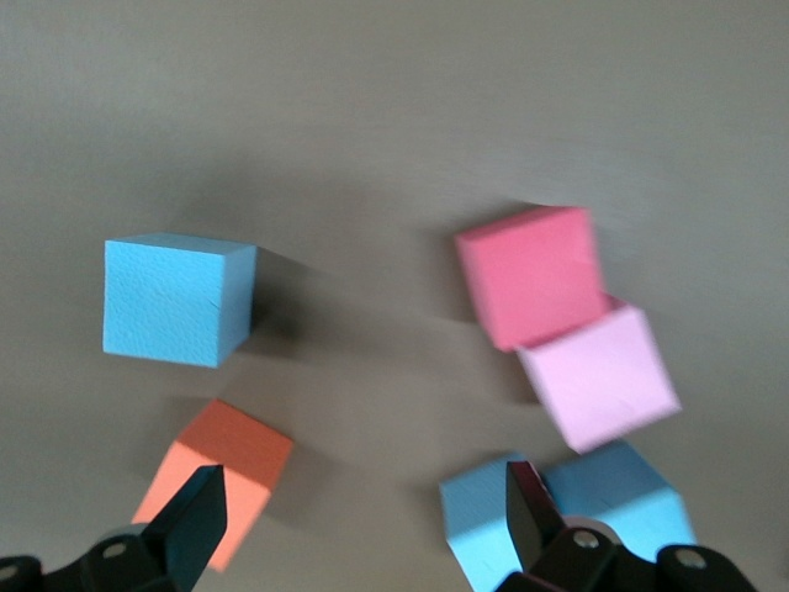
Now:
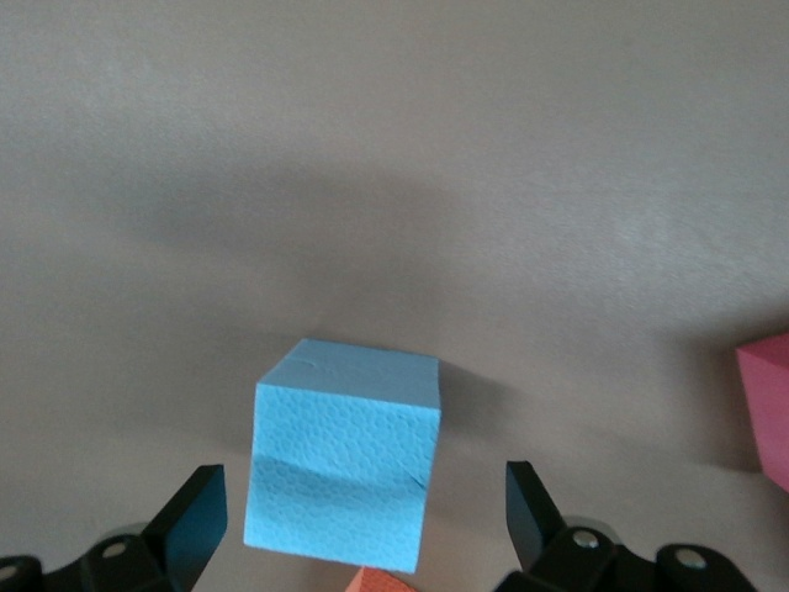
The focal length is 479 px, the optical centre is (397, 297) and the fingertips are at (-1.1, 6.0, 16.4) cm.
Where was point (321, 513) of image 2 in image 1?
[151, 327]
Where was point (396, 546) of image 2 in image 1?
[201, 348]
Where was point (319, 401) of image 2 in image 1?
[147, 251]
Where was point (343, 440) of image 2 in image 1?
[164, 277]
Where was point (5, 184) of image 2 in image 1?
out of view
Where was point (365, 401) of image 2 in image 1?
[176, 250]
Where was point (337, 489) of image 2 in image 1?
[161, 309]
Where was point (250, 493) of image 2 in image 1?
[105, 315]
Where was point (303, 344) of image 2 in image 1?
[157, 234]
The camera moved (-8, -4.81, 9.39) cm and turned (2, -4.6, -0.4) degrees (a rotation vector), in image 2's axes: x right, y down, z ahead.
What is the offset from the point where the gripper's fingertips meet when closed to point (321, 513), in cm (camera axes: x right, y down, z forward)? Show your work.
In image 1: (151, 327)
Lens distortion: small
Corrected for the turn = (151, 327) rotated by (-2, 4.6, 0.4) degrees = (197, 341)
Disparity in y = 341 - 513 = -172 px
Pixels from centre = 341 - 297 = 44 px
Depth = (focal length * move down - pixels from centre * move ahead) / disparity = (479 * (-4.81) - 44 * 9.39) / (-172) = (-2303.99 - 413.16) / (-172) = -2717.15 / (-172) = 15.8 cm
Right of the camera = (x - centre x) * depth / focal length = (321 - 397) * 15.8 / 479 = -2.5 cm
Down from the camera = (y - centre y) * depth / focal length = (513 - 297) * 15.8 / 479 = 7.1 cm
Offset = (right, down, depth) - fingertips = (-2.5, 7.1, 15.8) - (-1.1, 6.0, 16.4) = (-1.4, 1.1, -0.6) cm
Is that point where the fingertips would close? maybe
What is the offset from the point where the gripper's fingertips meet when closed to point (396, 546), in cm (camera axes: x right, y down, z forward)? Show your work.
In image 1: (201, 348)
Lens distortion: small
Corrected for the turn = (201, 348) rotated by (-2, 4.6, 0.4) degrees = (243, 362)
Disparity in y = 362 - 546 = -184 px
Pixels from centre = 362 - 297 = 65 px
Depth = (focal length * move down - pixels from centre * move ahead) / disparity = (479 * (-4.81) - 65 * 9.39) / (-184) = (-2303.99 - 610.35) / (-184) = -2914.34 / (-184) = 15.8 cm
Right of the camera = (x - centre x) * depth / focal length = (396 - 397) * 15.8 / 479 = 0.0 cm
Down from the camera = (y - centre y) * depth / focal length = (546 - 297) * 15.8 / 479 = 8.2 cm
Offset = (right, down, depth) - fingertips = (0.0, 8.2, 15.8) - (-1.1, 6.0, 16.4) = (1.1, 2.2, -0.6) cm
Is that point where the fingertips would close? no
